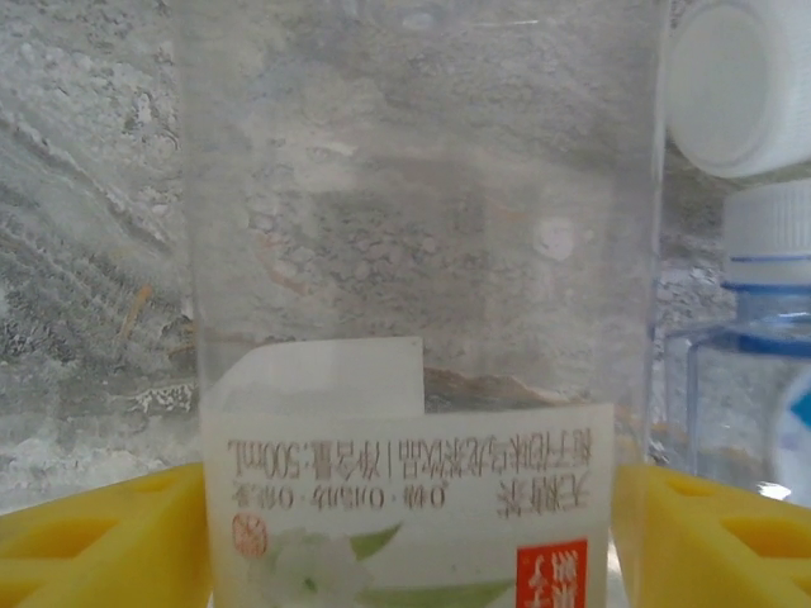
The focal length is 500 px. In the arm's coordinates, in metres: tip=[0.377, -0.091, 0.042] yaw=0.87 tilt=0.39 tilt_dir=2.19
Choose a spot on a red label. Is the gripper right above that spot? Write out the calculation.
Red label: pixel (550, 576)
Spot straight below the gripper: (418, 491)
Gap right in the picture ≈ 0.017 m
Gap up in the picture ≈ -0.004 m
Picture right, in the arm's axes = (cos(yaw), sin(yaw)) = (cos(0.87), sin(0.87)) = (0.645, 0.764)
Picture up, in the arm's axes = (-sin(yaw), cos(yaw)) = (-0.764, 0.645)
Move = gap right * picture right + gap up * picture up = 0.017 * (0.645, 0.764) + (-0.004) * (-0.764, 0.645) = (0.014, 0.010) m
New position = tip + move = (0.377, -0.091) + (0.014, 0.010) = (0.391, -0.081) m
Length of the move = sqrt(0.014^2 + 0.010^2) = 0.017 m
Lined up (within 0.02 m)? 0.017 < 0.02, so yes
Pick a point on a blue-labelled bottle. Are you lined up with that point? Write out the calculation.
Blue-labelled bottle: pixel (736, 373)
Spot straight below the gripper: (418, 491)
Gap right in the picture ≈ 0.082 m
Gap up in the picture ≈ 0.016 m
Picture right, in the arm's axes = (cos(yaw), sin(yaw)) = (cos(0.87), sin(0.87)) = (0.645, 0.764)
Picture up, in the arm's axes = (-sin(yaw), cos(yaw)) = (-0.764, 0.645)
Move = gap right * picture right + gap up * picture up = 0.082 * (0.645, 0.764) + 0.016 * (-0.764, 0.645) = (0.041, 0.073) m
New position = tip + move = (0.377, -0.091) + (0.041, 0.073) = (0.418, -0.018) m
Length of the move = sqrt(0.041^2 + 0.073^2) = 0.084 m
Lined up (within 0.02 m)? 0.084 >= 0.02, so no
